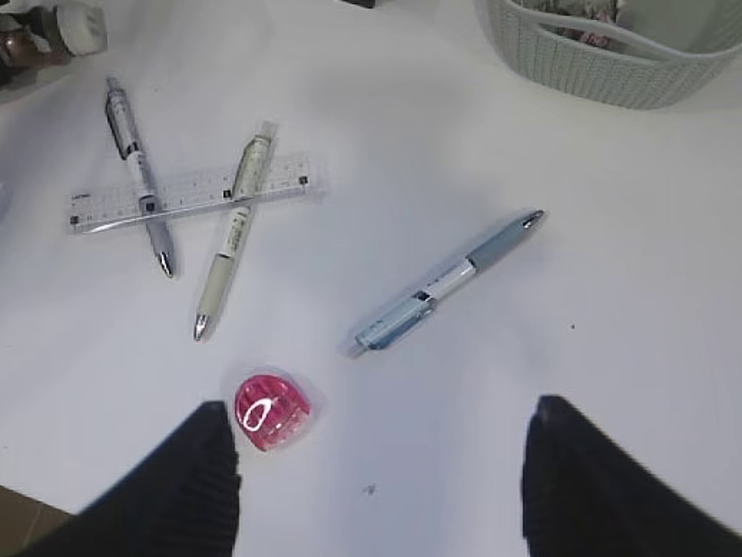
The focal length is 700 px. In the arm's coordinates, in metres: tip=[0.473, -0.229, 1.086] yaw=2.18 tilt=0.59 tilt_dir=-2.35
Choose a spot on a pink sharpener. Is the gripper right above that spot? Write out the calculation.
Pink sharpener: at (270, 405)
Where the gripper would land: (426, 388)
Gap right in the picture ≈ -0.090 m
Gap up in the picture ≈ -0.010 m
Picture right, in the arm's axes = (cos(yaw), sin(yaw)) = (cos(2.18), sin(2.18)) = (-0.572, 0.820)
Picture up, in the arm's axes = (-sin(yaw), cos(yaw)) = (-0.820, -0.572)
Move = gap right × picture right + gap up × picture up = -0.090 × (-0.572, 0.820) + (-0.010) × (-0.820, -0.572) = (0.060, -0.068) m
New position = tip + move = (0.473, -0.229) + (0.060, -0.068) = (0.533, -0.297) m
Distance to move = √(0.060² + (-0.068)²) = 0.091 m
Lined up (within 0.02 m)? 0.091 ≥ 0.02, so no
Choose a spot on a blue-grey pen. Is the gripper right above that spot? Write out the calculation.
Blue-grey pen: at (418, 305)
Where the gripper would land: (426, 388)
Gap right in the picture ≈ -0.004 m
Gap up in the picture ≈ 0.049 m
Picture right, in the arm's axes = (cos(yaw), sin(yaw)) = (cos(2.18), sin(2.18)) = (-0.572, 0.820)
Picture up, in the arm's axes = (-sin(yaw), cos(yaw)) = (-0.820, -0.572)
Move = gap right × picture right + gap up × picture up = -0.004 × (-0.572, 0.820) + 0.049 × (-0.820, -0.572) = (-0.038, -0.031) m
New position = tip + move = (0.473, -0.229) + (-0.038, -0.031) = (0.435, -0.260) m
Distance to move = √((-0.038)² + (-0.031)²) = 0.049 m
Lined up (within 0.02 m)? 0.049 ≥ 0.02, so no
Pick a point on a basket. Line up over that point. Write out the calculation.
Basket: at (696, 5)
Where the gripper would land: (426, 388)
Gap right in the picture ≈ 0.177 m
Gap up in the picture ≈ 0.243 m
Picture right, in the arm's axes = (cos(yaw), sin(yaw)) = (cos(2.18), sin(2.18)) = (-0.572, 0.820)
Picture up, in the arm's axes = (-sin(yaw), cos(yaw)) = (-0.820, -0.572)
Move = gap right × picture right + gap up × picture up = 0.177 × (-0.572, 0.820) + 0.243 × (-0.820, -0.572) = (-0.301, 0.006) m
New position = tip + move = (0.473, -0.229) + (-0.301, 0.006) = (0.172, -0.223) m
Distance to move = √((-0.301)² + 0.006²) = 0.301 m
Lined up to begin with (within 0.02 m)? 0.301 ≥ 0.02, so no
